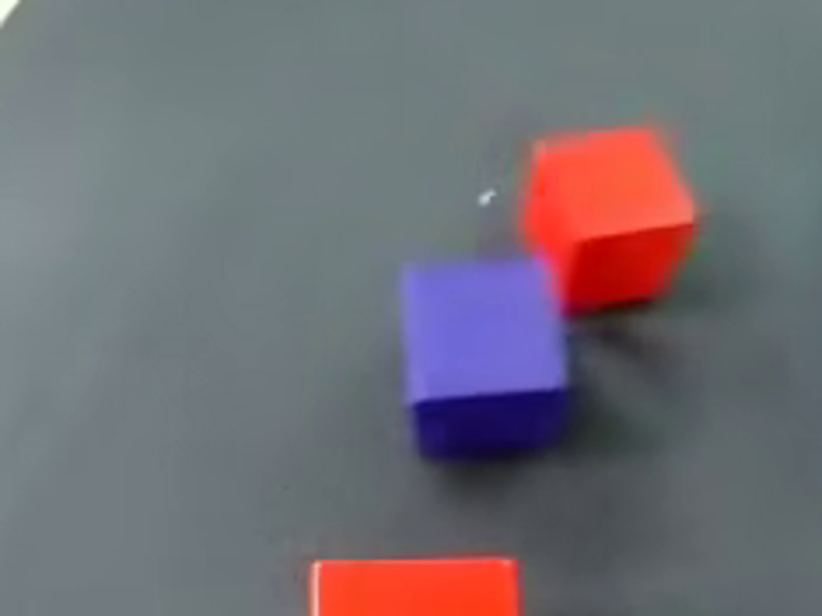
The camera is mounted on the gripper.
Suppose the red cube at pixel (x=610, y=211) and the purple cube at pixel (x=484, y=341) swapped positions. From the camera's view, which side of the purple cube at pixel (x=484, y=341) would the red cube at pixel (x=610, y=211) sit on, right or left? -> left
If a crop box centered on the purple cube at pixel (x=484, y=341) were slid until it was centered on the red cube at pixel (x=610, y=211), would it slide right or left? -> right
A curtain is raised over the photo from its bottom edge. Which of the purple cube at pixel (x=484, y=341) or the red cube at pixel (x=610, y=211) gets covered first? -> the purple cube
